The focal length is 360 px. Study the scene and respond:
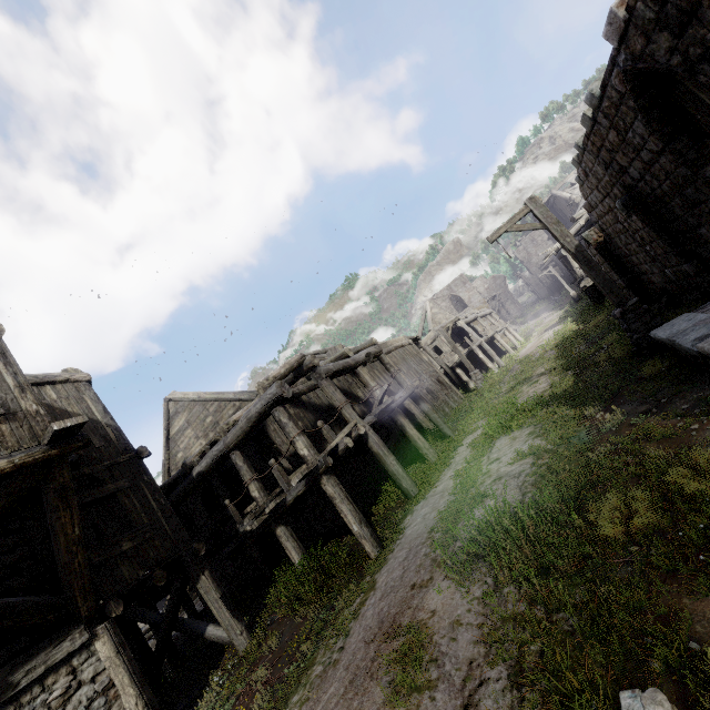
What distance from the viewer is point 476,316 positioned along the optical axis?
3278cm

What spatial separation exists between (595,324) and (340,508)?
15.0 metres

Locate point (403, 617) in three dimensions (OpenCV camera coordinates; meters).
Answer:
(0.69, 3.77, 5.10)

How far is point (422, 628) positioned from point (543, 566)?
1781 millimetres

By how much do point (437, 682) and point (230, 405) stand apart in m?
11.6

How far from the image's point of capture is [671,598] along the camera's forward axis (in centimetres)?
312

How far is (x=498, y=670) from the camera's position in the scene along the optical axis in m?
3.36

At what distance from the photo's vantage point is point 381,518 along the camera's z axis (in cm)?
1042

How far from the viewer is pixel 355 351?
52.0ft

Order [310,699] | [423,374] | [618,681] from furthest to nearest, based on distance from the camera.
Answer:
1. [423,374]
2. [310,699]
3. [618,681]

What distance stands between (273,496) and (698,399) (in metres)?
9.50

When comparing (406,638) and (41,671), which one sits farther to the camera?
(41,671)

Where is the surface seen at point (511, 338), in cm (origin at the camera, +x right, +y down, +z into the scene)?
(1588, -163, 3591)

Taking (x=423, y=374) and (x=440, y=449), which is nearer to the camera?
(x=440, y=449)

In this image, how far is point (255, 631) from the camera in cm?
886

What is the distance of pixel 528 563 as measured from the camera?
423 cm

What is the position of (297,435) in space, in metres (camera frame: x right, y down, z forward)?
(-1.48, 2.09, 9.20)

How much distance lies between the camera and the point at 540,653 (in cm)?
328

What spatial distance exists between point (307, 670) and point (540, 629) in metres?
4.30

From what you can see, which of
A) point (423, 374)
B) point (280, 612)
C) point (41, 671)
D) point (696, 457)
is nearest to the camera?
point (696, 457)

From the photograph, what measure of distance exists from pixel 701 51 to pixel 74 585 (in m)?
12.9

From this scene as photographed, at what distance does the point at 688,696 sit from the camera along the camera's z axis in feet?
8.11

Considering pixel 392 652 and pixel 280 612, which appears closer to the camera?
pixel 392 652
